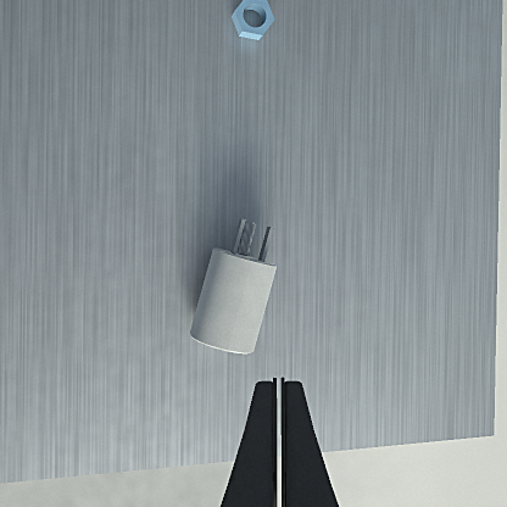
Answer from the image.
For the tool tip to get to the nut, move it one centimetre to the left, six centimetres up and eighteen centimetres forward.
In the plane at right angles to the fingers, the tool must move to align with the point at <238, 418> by two centimetres to the left and eleven centimetres down.
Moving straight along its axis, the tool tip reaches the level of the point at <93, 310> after ten centimetres.
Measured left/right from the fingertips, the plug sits two centimetres to the left.
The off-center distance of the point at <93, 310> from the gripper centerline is eight centimetres to the left.
